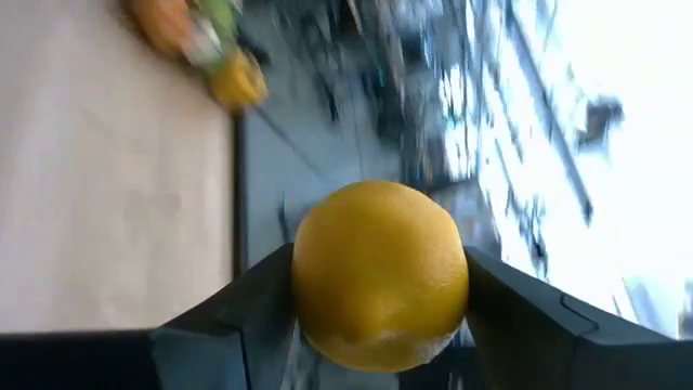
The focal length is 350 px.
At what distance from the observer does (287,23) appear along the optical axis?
3.698 meters

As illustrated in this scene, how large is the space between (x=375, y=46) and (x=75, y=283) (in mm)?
4158

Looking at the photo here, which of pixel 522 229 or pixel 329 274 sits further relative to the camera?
pixel 522 229

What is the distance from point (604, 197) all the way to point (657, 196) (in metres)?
0.264

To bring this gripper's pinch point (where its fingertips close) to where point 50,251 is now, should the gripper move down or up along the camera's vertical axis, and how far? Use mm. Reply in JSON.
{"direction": "down", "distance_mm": 30}

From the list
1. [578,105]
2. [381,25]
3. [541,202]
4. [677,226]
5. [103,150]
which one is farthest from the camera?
[381,25]

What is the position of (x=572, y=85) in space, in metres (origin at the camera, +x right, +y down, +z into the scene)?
(1.475, -0.741, 2.314)

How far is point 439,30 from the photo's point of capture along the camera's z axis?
140.85 inches

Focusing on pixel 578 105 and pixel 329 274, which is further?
pixel 578 105

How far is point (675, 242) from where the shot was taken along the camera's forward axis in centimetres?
174.7

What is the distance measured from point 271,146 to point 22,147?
2.493m

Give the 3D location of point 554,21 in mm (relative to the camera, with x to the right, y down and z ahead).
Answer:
(1439, -1233, 2446)

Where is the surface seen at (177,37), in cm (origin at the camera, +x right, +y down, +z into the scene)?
(-23.1, -21.3, 46.5)

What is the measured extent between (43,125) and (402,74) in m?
4.094

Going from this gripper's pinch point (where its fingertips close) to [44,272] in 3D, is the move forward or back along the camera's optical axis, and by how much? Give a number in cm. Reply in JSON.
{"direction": "forward", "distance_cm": 18.9}

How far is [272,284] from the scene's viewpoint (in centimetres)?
7.6

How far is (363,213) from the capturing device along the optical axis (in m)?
0.089

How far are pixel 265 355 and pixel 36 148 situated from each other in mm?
363

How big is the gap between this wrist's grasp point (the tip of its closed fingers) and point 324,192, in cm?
361.6

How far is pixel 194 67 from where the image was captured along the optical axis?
544mm

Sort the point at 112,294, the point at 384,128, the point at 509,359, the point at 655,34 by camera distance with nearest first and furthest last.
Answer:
the point at 509,359
the point at 112,294
the point at 655,34
the point at 384,128

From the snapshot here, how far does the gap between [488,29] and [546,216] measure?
1.665 m

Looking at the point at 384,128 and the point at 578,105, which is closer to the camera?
the point at 578,105

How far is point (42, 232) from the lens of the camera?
302 mm

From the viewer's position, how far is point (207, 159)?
547 millimetres

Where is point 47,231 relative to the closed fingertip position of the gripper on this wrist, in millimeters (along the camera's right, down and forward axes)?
(-277, 12, 197)

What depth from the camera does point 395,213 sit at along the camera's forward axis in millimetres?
89
